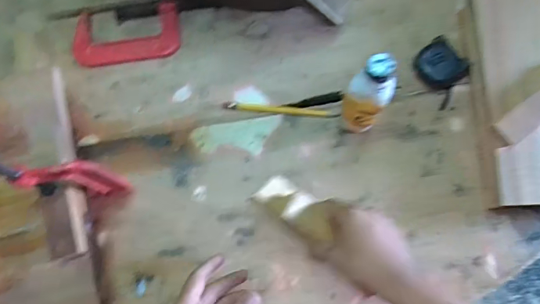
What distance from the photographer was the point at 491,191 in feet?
2.102

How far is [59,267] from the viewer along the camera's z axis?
0.571 meters

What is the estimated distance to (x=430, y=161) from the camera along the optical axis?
0.657 metres

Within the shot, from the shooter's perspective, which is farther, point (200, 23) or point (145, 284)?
point (200, 23)

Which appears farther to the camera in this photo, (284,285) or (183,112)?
(183,112)

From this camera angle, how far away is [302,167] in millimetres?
657

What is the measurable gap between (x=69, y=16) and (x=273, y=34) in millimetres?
329

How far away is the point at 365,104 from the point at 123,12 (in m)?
0.424

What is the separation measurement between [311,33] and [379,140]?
0.202m

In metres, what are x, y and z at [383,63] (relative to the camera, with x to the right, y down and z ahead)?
(0.129, -0.101, 0.498)

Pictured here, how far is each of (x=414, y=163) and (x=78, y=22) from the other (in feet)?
1.859

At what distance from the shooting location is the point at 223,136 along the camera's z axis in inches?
26.60

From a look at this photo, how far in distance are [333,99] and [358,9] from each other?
156mm

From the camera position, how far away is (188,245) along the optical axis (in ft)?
2.124

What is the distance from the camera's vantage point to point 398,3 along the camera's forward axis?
0.703m

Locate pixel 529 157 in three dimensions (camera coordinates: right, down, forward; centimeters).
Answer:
(35.9, 0.8, 60.7)

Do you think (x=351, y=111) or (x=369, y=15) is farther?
(x=369, y=15)

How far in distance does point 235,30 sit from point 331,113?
207 millimetres

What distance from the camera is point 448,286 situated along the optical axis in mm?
615

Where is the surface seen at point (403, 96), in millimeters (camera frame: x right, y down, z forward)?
(208, -86, 685)

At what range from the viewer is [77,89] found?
2.287 ft
